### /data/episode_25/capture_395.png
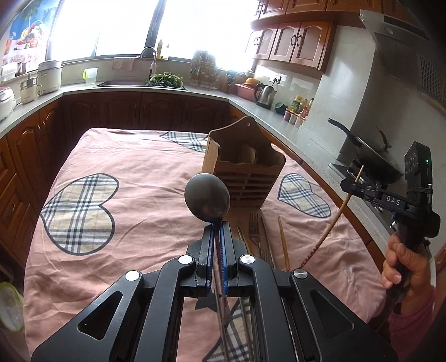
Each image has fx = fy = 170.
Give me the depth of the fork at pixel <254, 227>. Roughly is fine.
about 0.34 meters
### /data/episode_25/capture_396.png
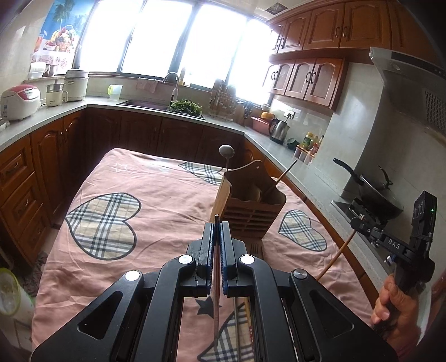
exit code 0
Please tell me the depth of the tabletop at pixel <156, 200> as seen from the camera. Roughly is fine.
about 0.44 meters
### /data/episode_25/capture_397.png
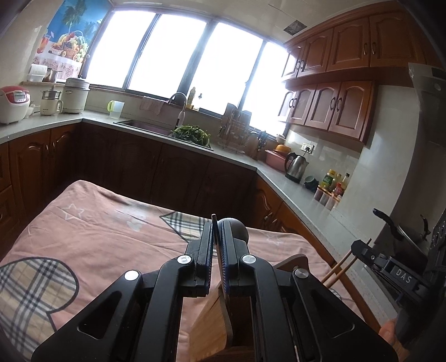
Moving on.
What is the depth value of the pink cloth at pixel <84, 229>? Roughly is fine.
about 0.27 meters
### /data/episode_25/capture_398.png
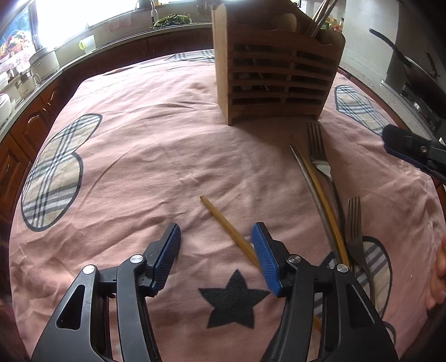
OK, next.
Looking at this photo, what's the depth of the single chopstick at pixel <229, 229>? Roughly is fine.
about 0.12 meters
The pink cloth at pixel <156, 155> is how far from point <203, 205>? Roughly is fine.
about 0.07 meters
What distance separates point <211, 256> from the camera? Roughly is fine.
about 0.11 meters
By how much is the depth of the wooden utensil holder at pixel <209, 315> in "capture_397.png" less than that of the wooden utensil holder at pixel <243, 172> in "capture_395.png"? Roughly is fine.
0.17 meters
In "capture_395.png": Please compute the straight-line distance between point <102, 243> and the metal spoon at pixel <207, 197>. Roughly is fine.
about 0.21 meters
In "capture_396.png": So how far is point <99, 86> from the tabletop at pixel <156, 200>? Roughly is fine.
about 1.87 meters
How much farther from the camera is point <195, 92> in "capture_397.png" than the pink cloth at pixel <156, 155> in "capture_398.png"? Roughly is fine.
1.37 meters
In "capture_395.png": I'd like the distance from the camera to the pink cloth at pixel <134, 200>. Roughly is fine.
about 0.31 meters
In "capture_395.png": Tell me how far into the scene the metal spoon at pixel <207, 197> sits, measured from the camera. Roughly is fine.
about 0.12 meters
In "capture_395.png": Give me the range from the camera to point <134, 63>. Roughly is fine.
about 1.27 meters
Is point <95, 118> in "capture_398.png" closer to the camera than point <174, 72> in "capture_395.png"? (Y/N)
Y
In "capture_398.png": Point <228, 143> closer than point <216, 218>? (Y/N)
N
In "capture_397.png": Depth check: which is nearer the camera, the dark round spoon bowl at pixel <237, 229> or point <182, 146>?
the dark round spoon bowl at pixel <237, 229>
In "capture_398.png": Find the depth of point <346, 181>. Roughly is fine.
about 0.14 meters
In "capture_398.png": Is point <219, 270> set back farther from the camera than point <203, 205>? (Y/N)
N
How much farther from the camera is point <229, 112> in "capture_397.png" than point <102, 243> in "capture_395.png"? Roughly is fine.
1.28 meters
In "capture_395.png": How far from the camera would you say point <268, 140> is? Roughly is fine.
about 0.35 meters
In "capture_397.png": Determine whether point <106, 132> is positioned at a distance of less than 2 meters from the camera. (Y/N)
Y
